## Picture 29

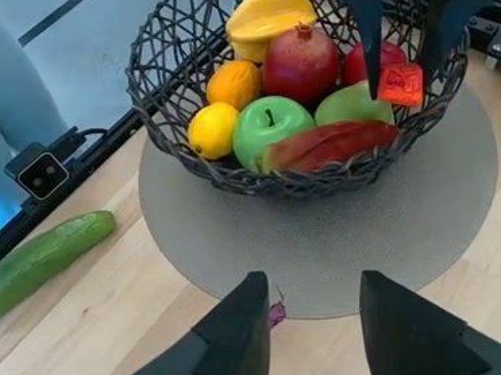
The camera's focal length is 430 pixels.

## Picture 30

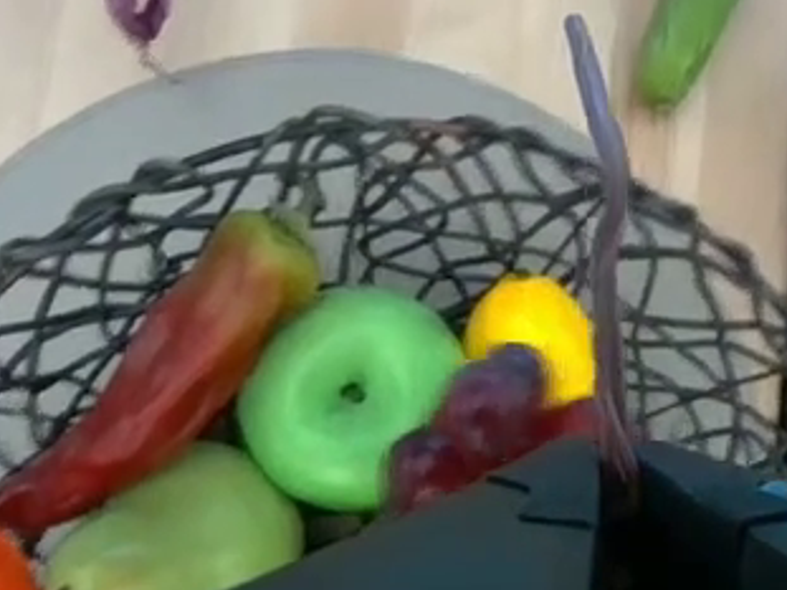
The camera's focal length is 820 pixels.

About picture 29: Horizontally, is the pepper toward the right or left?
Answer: right
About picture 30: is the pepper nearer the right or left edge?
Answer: left
